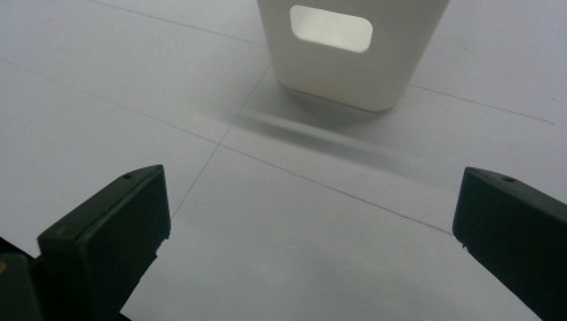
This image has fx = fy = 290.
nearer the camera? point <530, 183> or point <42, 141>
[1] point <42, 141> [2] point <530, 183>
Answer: [2]
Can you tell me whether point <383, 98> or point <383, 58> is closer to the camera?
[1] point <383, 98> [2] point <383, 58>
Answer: [2]
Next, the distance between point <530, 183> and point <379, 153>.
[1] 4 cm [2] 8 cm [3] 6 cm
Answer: [2]
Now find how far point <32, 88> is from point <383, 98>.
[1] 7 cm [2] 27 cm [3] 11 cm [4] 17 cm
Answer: [2]
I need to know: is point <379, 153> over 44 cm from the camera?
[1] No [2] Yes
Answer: [1]
